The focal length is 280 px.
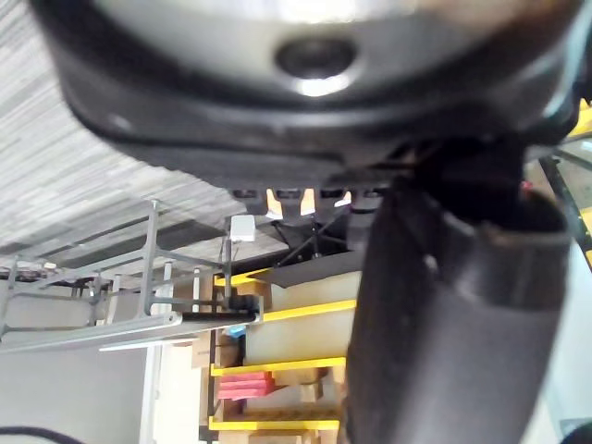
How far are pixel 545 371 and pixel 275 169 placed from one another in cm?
6.3

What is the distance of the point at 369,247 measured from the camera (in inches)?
2.71

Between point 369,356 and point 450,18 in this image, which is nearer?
point 450,18

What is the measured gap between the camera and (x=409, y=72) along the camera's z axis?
4.5 cm

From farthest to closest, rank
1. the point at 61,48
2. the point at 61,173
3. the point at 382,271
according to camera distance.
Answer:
the point at 61,173 → the point at 382,271 → the point at 61,48

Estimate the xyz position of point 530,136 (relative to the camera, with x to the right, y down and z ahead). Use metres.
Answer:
(0.040, -0.018, 0.050)

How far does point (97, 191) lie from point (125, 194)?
0.127 metres

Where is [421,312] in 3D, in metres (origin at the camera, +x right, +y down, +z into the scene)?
(0.021, 0.014, 0.051)

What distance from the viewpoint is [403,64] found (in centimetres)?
4.5

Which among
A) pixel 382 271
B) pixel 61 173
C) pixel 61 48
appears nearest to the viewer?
pixel 61 48

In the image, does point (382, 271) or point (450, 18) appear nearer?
point (450, 18)

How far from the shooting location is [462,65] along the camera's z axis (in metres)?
0.044

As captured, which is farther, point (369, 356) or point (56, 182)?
point (56, 182)

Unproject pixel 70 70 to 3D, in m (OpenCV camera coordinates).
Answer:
(-0.036, -0.026, 0.042)

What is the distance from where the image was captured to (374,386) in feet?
0.206

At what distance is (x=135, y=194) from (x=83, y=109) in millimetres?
1568

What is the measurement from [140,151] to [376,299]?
58 mm

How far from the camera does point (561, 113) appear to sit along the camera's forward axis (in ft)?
0.154

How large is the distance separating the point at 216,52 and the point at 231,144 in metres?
0.015

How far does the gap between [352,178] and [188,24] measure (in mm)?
40

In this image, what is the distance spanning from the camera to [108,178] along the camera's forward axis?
4.234 ft

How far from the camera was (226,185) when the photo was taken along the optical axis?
71 millimetres

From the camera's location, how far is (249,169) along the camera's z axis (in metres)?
0.061
